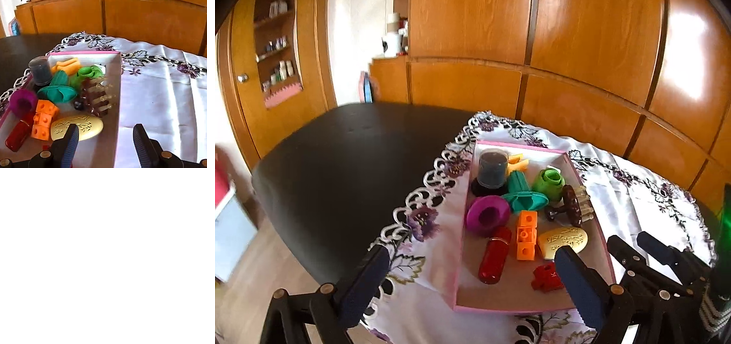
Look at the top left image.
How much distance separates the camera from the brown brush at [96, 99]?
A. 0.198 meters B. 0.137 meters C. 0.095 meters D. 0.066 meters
A
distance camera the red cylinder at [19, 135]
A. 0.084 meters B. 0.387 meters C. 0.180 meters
C
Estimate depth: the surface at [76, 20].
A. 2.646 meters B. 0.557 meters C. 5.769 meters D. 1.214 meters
B
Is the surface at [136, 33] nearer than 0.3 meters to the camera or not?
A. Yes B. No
B
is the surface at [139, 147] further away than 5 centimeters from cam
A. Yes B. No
A
